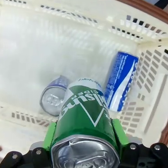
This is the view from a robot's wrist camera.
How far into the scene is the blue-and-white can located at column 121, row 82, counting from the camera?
338 mm
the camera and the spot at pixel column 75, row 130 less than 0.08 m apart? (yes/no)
no
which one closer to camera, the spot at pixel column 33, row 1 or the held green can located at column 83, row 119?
the held green can located at column 83, row 119
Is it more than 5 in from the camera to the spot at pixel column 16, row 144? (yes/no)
yes
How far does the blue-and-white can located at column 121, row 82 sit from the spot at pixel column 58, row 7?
200 mm
